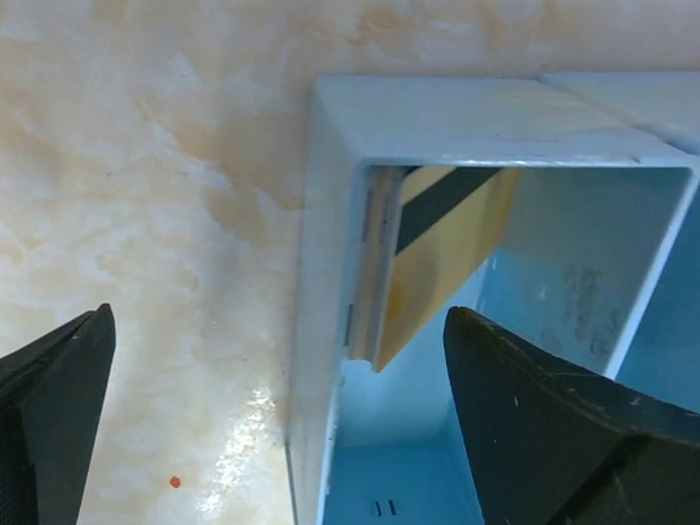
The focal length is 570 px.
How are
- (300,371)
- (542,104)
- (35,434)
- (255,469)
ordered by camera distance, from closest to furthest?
(35,434)
(542,104)
(300,371)
(255,469)

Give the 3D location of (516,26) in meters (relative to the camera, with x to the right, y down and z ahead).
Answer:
(0.050, -0.072, 0.177)

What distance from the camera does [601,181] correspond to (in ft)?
0.500

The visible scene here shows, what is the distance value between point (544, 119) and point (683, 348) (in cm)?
13.5

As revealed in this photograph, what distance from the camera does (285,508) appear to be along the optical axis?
0.903 ft

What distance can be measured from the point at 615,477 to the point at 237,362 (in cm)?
16.1

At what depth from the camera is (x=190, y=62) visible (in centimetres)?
15.7

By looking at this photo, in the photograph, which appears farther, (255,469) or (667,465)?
(255,469)

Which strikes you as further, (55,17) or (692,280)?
(692,280)

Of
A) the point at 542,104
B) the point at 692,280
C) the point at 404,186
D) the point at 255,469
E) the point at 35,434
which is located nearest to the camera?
the point at 35,434

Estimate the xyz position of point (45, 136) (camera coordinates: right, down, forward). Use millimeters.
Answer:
(-90, -37, 157)

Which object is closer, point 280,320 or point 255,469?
point 280,320

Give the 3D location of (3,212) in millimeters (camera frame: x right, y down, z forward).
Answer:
(-109, -16, 165)

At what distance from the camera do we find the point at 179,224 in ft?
0.600

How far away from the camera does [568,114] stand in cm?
14.6

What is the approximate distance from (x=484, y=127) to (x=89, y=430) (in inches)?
4.45

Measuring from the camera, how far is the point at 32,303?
0.184m

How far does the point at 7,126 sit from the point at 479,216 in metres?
0.144

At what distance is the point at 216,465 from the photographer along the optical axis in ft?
0.813

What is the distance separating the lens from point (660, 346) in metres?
0.239

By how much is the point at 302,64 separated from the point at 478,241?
3.05 inches

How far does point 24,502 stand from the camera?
3.59 inches

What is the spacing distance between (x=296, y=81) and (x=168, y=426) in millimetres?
149
